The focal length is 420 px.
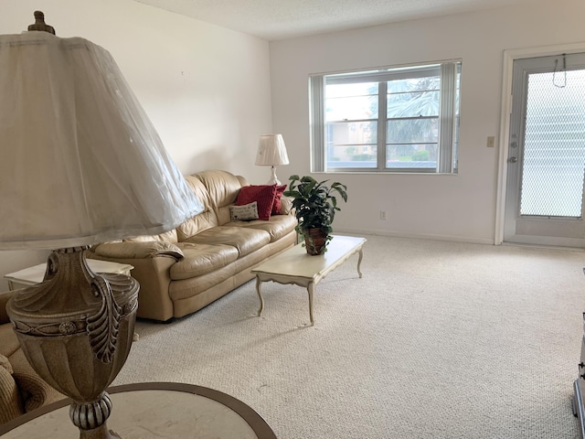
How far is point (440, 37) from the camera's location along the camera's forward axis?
4.76 meters

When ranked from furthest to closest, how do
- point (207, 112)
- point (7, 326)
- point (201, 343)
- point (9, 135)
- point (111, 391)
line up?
point (207, 112)
point (201, 343)
point (7, 326)
point (111, 391)
point (9, 135)

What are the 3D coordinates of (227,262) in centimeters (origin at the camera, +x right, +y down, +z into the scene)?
(-52, 34, 334)

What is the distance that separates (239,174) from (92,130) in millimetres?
4768

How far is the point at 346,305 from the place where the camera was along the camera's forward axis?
3291 millimetres

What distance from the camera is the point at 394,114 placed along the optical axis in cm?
527

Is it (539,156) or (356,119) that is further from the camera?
(356,119)

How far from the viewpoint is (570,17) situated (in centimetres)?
418

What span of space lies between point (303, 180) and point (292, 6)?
202cm

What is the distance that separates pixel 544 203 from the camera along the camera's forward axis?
4559 mm

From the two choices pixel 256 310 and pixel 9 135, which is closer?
pixel 9 135

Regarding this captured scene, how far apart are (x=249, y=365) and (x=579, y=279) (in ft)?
9.76

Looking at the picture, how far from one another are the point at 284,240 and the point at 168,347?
179 centimetres

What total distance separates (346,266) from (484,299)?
4.35 feet

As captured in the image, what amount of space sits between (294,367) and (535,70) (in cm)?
399

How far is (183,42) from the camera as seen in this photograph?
4.37 m

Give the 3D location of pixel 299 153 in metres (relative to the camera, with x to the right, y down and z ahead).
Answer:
(0.10, -0.92, 5.86)

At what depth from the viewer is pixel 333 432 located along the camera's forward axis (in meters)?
1.91

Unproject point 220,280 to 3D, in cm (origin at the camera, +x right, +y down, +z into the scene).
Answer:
(-56, 48, 331)

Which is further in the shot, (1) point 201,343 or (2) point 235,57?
(2) point 235,57

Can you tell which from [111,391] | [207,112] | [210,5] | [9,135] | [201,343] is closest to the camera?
[9,135]

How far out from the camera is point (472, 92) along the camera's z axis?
4707 millimetres

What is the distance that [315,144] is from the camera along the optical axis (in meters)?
5.80
